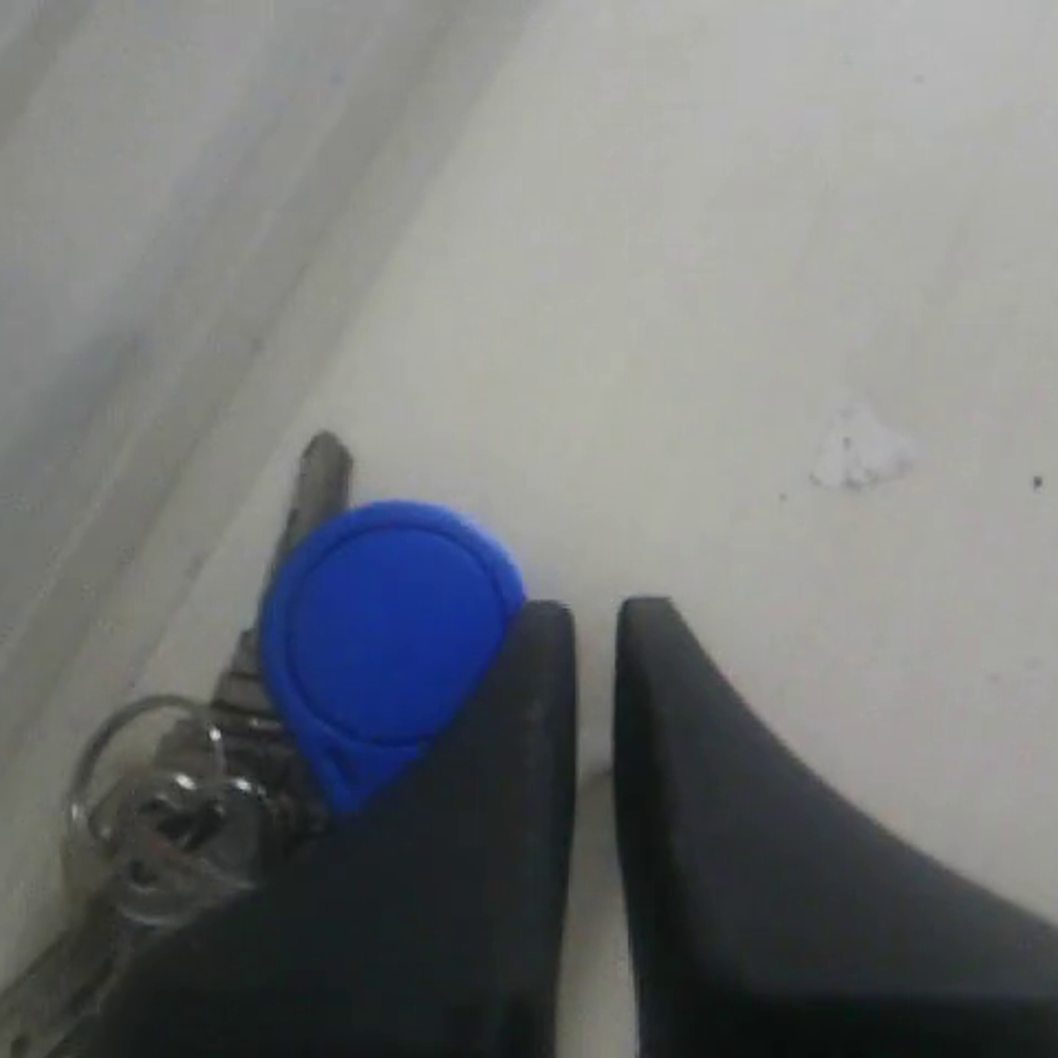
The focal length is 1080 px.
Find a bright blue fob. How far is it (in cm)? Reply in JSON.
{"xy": [384, 629], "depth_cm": 12.8}
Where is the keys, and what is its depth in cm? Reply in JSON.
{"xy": [177, 801], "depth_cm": 12.7}
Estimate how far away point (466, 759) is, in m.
0.090
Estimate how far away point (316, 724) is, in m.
0.125
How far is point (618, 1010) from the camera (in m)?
0.124
